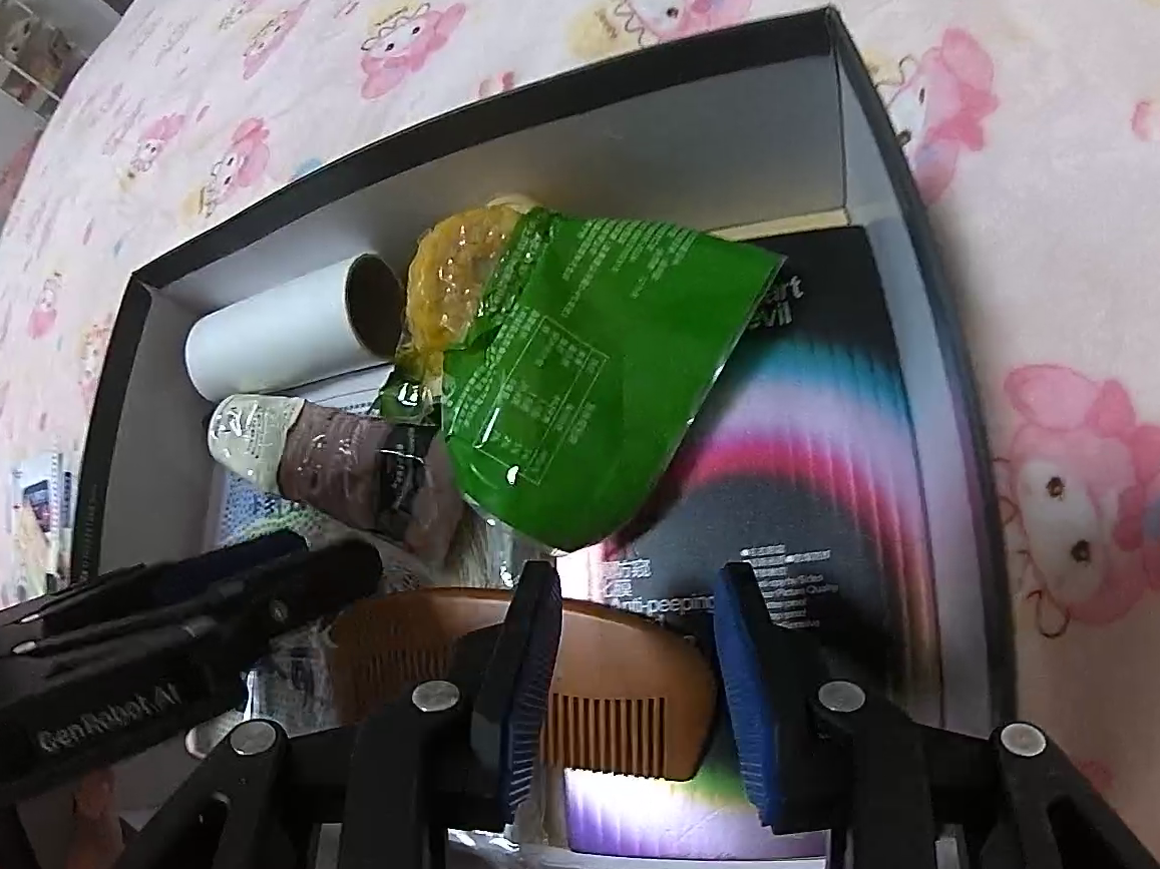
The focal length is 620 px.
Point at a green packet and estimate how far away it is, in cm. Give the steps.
Pixel: (584, 375)
Opposite edges: (487, 515), (668, 222)
Span in the image = √((668 - 487)² + (515 - 222)²) = 344 px
Physical span ≈ 9.1 cm
Distance = focal length × physical span / span in the image = 620 × 9.1 / 344 = 16.4 cm
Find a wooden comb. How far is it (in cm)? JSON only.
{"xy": [614, 696], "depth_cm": 14.7}
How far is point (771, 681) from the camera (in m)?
0.082
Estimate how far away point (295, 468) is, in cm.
19.5
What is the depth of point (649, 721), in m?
0.143
